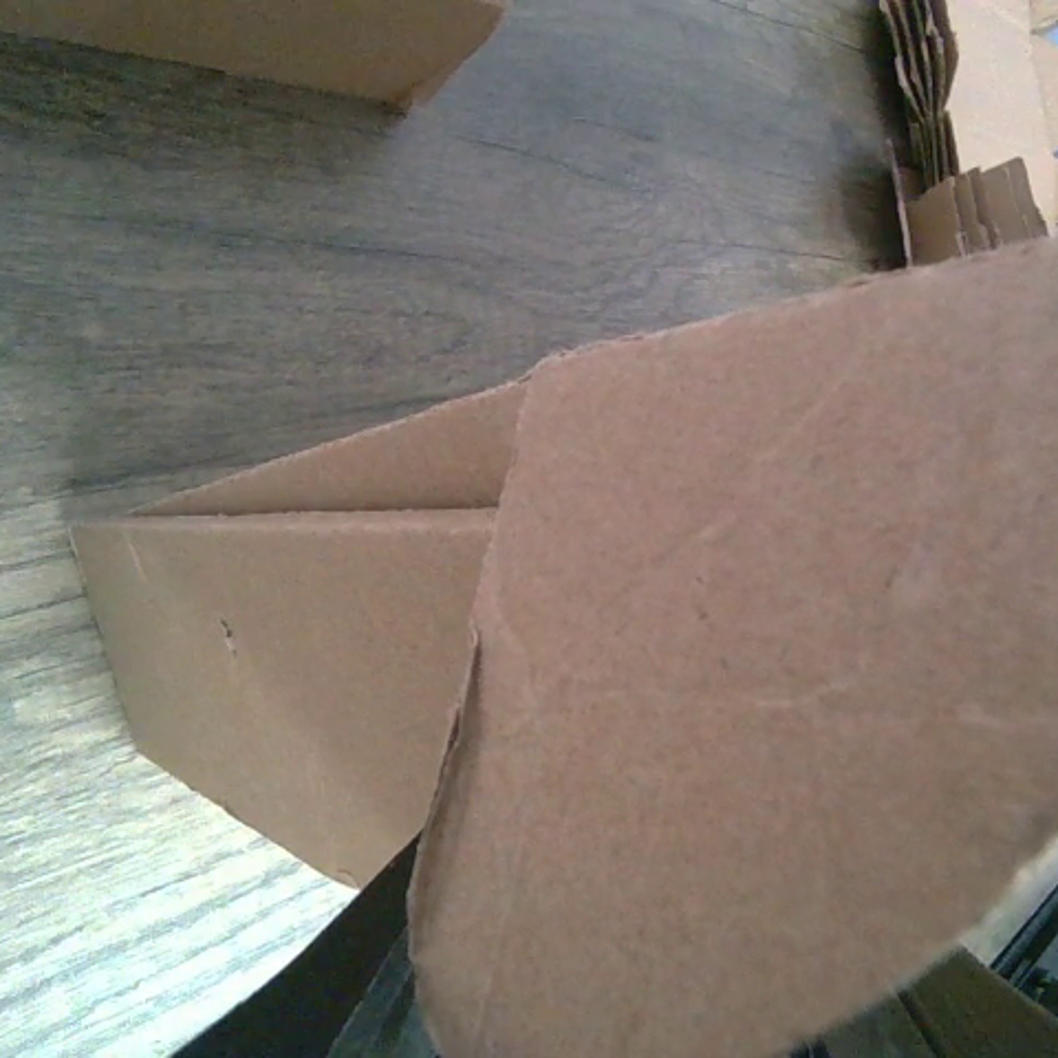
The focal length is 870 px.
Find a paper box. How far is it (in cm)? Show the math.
Pixel: (803, 600)
Opposite edges: (688, 328), (854, 1011)
Apparent size = sqrt((854 - 688)**2 + (1011 - 328)**2) = 703 px
Actual size ~ 5.3 cm
Distance from the camera = focal length * actual size / apparent size = 870 * 5.3 / 703 = 6.6 cm
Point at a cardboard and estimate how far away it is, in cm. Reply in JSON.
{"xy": [378, 49], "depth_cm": 24.9}
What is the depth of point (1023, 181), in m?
0.441
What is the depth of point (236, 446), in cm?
23.9
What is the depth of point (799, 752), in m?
0.059
